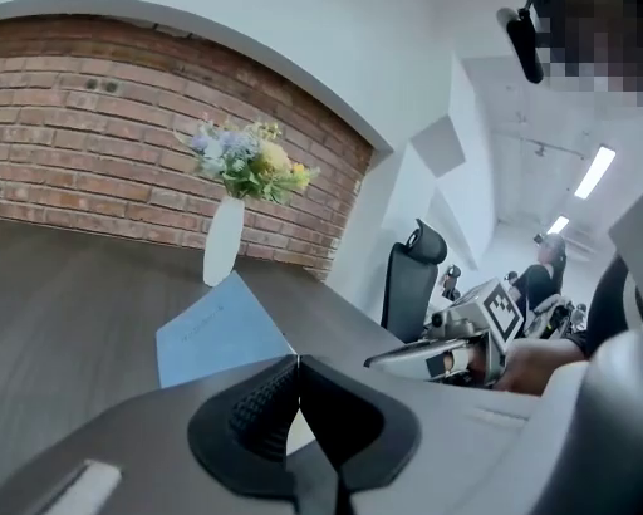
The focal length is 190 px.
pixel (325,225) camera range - 91 cm
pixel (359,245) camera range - 92 cm
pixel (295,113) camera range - 62 cm
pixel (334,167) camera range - 82 cm
